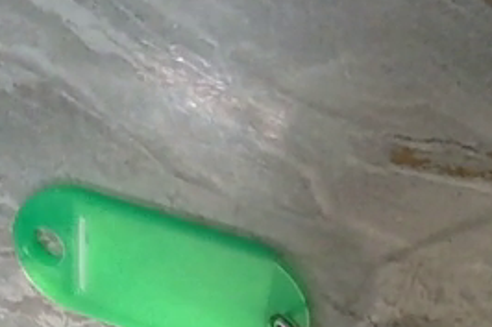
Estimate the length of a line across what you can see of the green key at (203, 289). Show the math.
Real size ~ 4.9 cm
Endpoints: (15, 224), (307, 325)
Size in the image = sqrt((307 - 15)**2 + (325 - 224)**2) = 309 px
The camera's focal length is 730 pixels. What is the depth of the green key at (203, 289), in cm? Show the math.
Distance = focal length * real size / size in the image = 730 * 4.9 / 309 = 11.6 cm
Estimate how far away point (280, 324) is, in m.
0.105
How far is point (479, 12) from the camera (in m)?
0.080
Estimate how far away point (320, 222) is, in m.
0.097
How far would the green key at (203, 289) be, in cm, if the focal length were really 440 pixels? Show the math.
Distance = focal length * real size / size in the image = 440 * 4.9 / 309 = 7.0 cm
